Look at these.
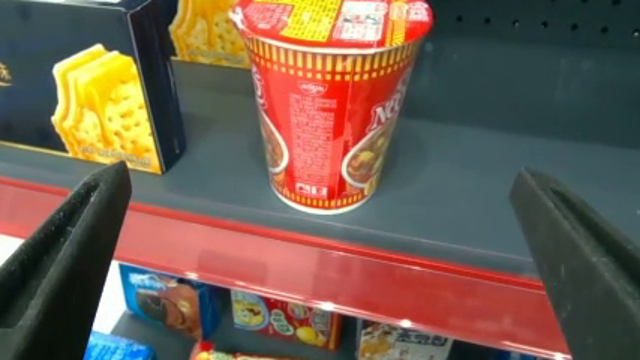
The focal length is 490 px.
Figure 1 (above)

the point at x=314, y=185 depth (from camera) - 10.0 inches.
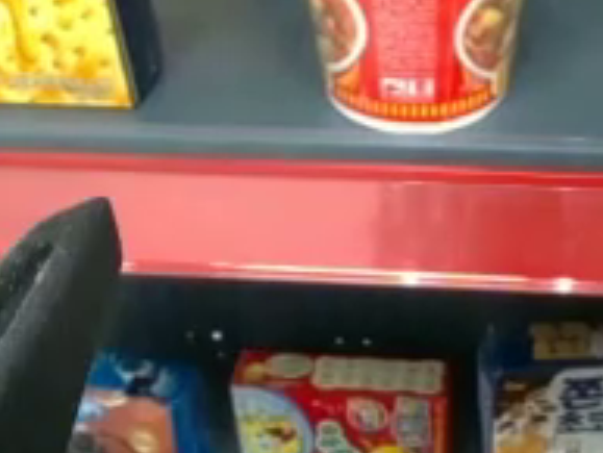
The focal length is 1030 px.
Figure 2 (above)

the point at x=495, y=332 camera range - 23.9 inches.
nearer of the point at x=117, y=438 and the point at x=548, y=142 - The point at x=548, y=142.
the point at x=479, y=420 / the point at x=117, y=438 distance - 9.5 inches.
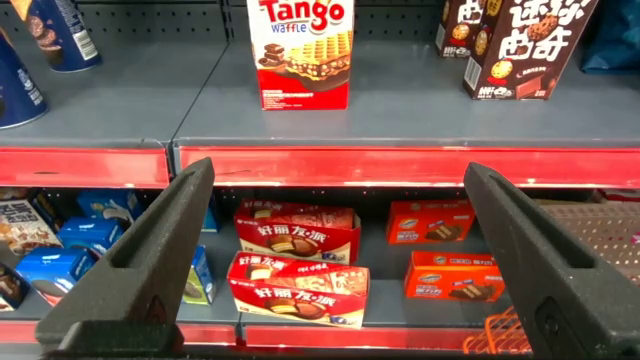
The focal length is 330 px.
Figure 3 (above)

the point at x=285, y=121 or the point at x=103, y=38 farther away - The point at x=103, y=38.
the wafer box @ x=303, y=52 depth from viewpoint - 12.7 inches.
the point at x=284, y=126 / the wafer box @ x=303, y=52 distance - 3.0 inches.
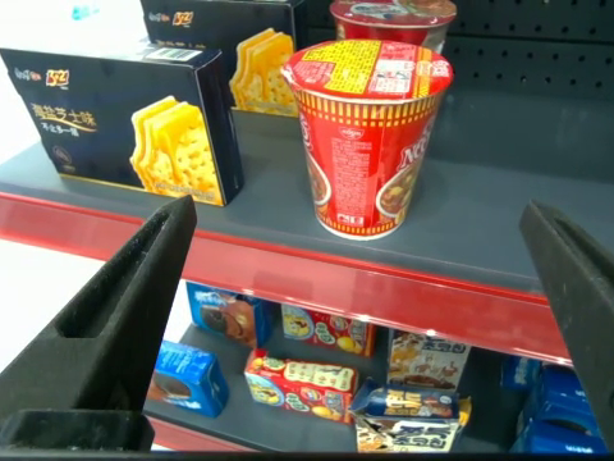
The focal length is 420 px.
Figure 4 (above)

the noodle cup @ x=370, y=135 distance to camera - 8.3 inches.
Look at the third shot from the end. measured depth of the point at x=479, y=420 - 27.1 inches.
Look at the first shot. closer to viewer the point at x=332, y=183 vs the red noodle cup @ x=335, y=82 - The red noodle cup @ x=335, y=82.
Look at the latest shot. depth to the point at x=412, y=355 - 21.5 inches.
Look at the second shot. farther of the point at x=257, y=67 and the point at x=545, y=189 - The point at x=257, y=67.
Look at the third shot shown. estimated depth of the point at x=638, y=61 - 16.2 inches.
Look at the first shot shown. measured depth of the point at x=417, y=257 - 9.8 inches.
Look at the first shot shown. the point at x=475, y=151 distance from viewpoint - 12.4 inches.
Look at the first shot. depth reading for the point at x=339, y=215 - 10.4 inches.
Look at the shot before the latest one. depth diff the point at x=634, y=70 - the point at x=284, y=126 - 3.7 inches.
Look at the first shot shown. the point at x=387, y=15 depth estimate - 8.9 inches.
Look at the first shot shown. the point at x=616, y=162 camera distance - 12.3 inches.
